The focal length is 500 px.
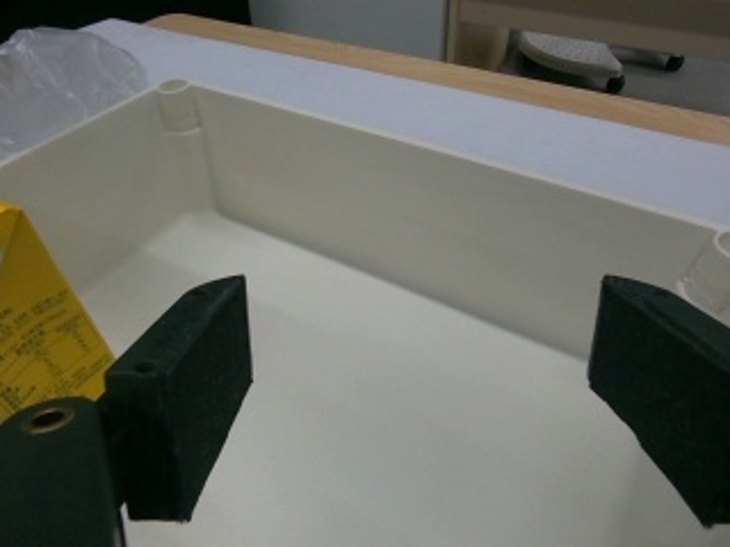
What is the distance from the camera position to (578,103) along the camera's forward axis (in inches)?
17.58

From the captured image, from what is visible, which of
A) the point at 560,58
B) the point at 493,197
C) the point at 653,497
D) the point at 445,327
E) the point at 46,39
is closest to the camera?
the point at 653,497

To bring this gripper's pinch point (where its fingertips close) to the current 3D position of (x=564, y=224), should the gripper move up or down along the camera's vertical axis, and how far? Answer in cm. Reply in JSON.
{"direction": "up", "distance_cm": 2.6}

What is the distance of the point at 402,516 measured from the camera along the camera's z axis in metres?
0.181

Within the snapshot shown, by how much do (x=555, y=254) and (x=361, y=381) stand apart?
102 mm

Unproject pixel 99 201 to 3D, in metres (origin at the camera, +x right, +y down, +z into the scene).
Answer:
(-0.138, -0.037, 0.261)

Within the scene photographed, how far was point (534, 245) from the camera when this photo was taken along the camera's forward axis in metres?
0.212

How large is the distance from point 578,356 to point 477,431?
0.207 ft

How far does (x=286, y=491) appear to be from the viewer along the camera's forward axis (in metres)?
0.190

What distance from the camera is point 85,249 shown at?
26.3 centimetres

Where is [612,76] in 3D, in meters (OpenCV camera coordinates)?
(0.867, -0.691, 1.703)

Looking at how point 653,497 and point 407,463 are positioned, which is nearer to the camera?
point 653,497

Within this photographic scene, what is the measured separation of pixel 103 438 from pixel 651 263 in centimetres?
19.4

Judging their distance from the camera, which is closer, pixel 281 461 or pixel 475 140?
pixel 281 461

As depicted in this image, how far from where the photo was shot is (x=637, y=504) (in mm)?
170

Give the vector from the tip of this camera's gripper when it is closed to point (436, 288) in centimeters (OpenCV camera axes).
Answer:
(2.5, 0.1, 14.1)

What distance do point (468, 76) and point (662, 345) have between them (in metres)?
0.471

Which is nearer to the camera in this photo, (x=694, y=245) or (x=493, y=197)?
(x=694, y=245)

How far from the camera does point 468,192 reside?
8.50 inches

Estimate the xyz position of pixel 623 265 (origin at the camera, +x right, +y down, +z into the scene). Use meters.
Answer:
(0.104, -0.003, 0.196)

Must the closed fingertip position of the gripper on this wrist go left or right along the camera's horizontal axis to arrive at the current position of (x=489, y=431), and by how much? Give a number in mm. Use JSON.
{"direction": "right", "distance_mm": 40}

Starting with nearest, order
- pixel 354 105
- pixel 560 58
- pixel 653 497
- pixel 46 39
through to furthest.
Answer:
pixel 653 497
pixel 46 39
pixel 354 105
pixel 560 58

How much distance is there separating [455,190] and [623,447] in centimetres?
12.6

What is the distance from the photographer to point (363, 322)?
248 mm

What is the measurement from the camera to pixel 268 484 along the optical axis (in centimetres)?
19.2

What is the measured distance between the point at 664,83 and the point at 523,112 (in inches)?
70.05

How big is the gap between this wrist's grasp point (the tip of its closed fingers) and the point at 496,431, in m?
0.116
